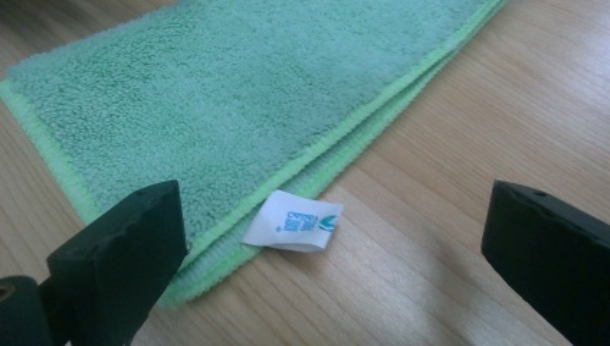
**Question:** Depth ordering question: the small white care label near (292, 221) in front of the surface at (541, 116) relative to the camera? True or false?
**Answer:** True.

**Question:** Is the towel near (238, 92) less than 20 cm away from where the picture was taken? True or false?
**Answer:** True.

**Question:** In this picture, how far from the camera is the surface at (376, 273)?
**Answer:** 10.7 cm.

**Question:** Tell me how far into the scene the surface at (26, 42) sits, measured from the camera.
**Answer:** 17.3 cm.

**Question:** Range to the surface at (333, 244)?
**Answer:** 11.3 cm.

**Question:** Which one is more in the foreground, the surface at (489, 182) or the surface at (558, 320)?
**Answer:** The surface at (558, 320).

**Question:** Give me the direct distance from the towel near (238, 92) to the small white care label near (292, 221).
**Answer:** 6.5 cm.

